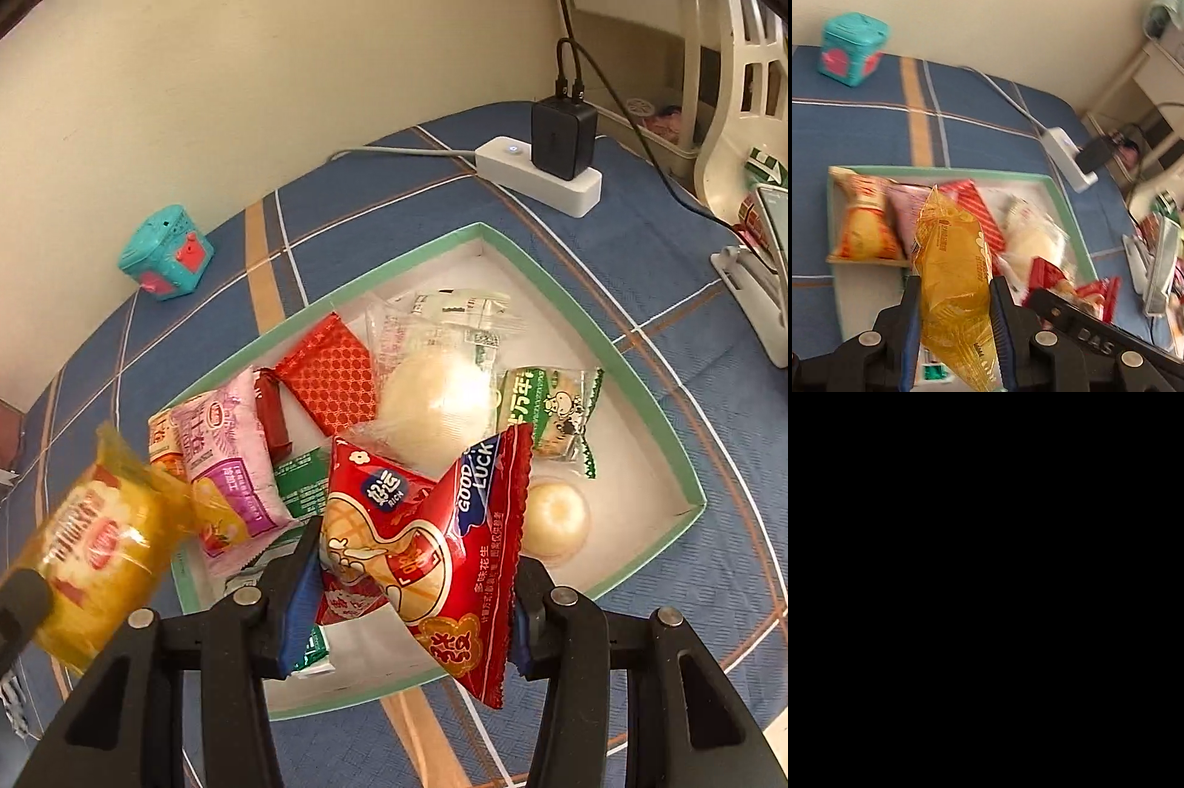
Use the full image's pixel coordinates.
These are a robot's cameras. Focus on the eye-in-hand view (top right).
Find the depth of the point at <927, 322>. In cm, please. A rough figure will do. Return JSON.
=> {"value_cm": 11}
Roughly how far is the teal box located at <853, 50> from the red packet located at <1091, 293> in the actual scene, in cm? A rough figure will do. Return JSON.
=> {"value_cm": 38}
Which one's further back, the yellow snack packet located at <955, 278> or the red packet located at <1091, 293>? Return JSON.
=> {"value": "red packet"}
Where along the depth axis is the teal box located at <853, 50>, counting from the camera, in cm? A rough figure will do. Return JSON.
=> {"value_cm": 31}
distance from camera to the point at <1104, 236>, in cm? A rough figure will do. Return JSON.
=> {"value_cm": 46}
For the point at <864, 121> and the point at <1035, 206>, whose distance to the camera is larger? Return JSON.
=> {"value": "point at <1035, 206>"}
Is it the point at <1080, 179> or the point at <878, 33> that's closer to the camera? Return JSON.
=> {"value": "point at <878, 33>"}
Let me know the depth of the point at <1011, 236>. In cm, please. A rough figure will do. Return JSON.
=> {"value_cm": 31}
